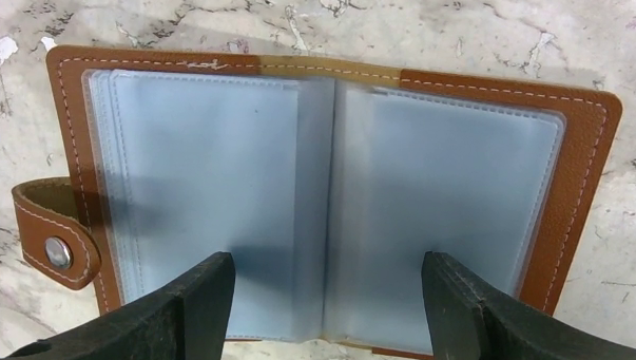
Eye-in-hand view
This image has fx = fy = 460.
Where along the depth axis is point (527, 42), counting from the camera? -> 121 mm
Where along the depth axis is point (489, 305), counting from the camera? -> 92 mm
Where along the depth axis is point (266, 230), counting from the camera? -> 151 mm
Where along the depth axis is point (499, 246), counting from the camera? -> 140 mm
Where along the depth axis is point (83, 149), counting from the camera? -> 159 mm
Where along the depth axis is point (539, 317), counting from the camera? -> 87 mm
